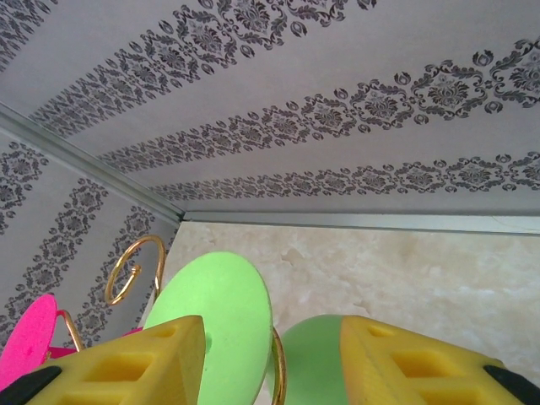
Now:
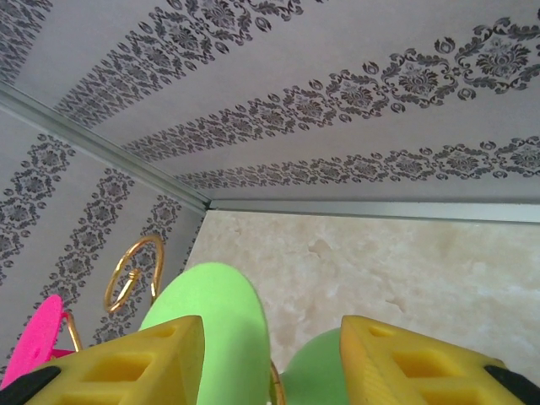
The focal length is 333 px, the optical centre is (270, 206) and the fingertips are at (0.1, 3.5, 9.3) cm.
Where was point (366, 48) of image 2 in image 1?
[337, 77]
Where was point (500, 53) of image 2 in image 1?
[446, 87]
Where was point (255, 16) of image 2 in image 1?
[240, 44]
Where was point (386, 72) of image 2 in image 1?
[354, 98]
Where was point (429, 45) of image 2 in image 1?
[390, 77]
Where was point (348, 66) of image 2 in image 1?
[321, 91]
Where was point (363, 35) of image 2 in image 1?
[335, 65]
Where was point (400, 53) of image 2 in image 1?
[366, 82]
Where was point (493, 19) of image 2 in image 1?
[439, 60]
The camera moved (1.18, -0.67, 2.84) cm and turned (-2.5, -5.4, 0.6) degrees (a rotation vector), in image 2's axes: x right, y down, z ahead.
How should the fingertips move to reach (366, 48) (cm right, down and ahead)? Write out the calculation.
Same point in image 1: (337, 77)
Lens distortion: small
Corrected for the turn = (337, 77) rotated by (2.5, 5.4, -0.6) degrees = (370, 56)
Disparity in y = 56 - 48 = 8 px, too small to triangulate
Depth by eye ≈ 26.6 cm
Right of the camera ≈ 7.8 cm
Down from the camera ≈ -12.7 cm
Offset = (right, down, depth) - fingertips = (7.8, -12.7, 26.6) - (0.1, 3.5, 9.3) = (7.7, -16.2, 17.3) cm
Is that point where the fingertips would close? no
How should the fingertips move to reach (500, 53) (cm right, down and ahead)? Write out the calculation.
Same point in image 1: (446, 87)
Lens distortion: small
Corrected for the turn = (446, 87) rotated by (2.5, 5.4, -0.6) degrees = (491, 61)
Disparity in x = 491 - 500 = -9 px, too small to triangulate
Depth by eye ≈ 23.1 cm
Right of the camera ≈ 16.2 cm
Down from the camera ≈ -10.7 cm
Offset = (right, down, depth) - fingertips = (16.2, -10.7, 23.1) - (0.1, 3.5, 9.3) = (16.1, -14.2, 13.8) cm
Is that point where the fingertips would close? no
